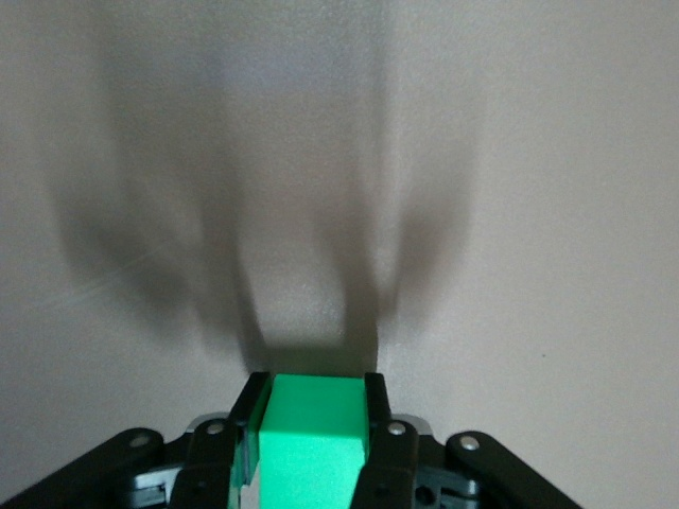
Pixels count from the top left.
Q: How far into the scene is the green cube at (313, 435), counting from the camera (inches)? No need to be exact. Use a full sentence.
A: From the viewpoint of this photo, the green cube at (313, 435) is 5 in away.
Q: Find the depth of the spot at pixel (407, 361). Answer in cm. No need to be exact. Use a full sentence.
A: The depth of the spot at pixel (407, 361) is 16 cm.
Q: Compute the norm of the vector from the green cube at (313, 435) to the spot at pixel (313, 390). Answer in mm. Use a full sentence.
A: The direct distance between the green cube at (313, 435) and the spot at pixel (313, 390) works out to 23 mm.
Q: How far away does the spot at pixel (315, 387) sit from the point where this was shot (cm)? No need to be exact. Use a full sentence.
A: The z-distance from the camera to the spot at pixel (315, 387) is 15 cm.
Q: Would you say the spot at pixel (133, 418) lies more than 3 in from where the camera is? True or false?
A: True.
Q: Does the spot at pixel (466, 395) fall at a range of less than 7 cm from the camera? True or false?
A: False.
